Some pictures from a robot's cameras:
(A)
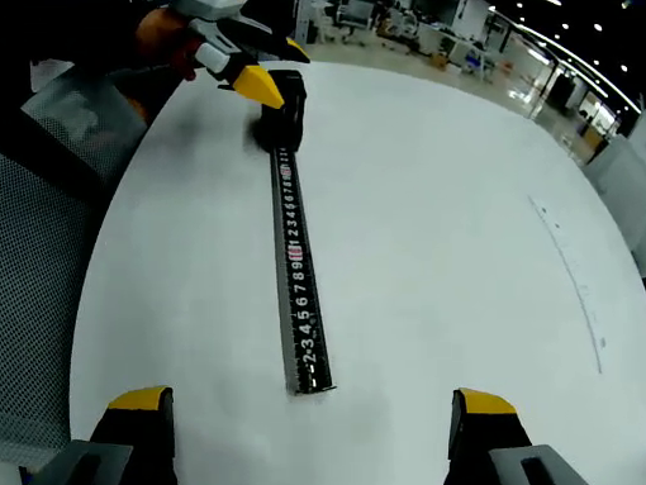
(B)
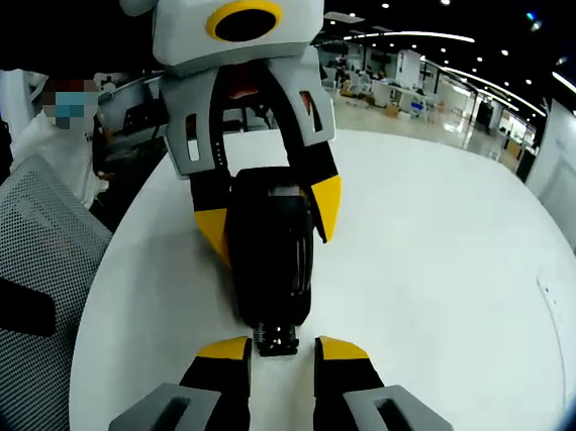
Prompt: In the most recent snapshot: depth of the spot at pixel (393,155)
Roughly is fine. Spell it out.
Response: fourteen inches

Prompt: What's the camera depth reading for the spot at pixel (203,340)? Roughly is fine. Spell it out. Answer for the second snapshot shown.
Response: five inches

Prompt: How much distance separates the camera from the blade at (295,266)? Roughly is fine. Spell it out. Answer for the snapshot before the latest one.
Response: seven inches

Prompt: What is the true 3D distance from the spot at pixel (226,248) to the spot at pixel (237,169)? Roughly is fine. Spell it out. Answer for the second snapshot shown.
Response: nine inches

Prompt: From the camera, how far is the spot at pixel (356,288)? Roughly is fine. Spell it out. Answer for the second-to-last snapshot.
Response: eight inches

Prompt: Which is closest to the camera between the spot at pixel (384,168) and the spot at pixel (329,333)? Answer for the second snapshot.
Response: the spot at pixel (329,333)

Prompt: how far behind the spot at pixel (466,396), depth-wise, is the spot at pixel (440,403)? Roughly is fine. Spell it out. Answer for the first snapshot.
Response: three inches

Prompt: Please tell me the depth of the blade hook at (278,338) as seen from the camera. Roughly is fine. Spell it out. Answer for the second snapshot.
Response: five inches

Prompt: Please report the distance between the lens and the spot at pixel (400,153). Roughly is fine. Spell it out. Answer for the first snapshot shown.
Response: twelve inches

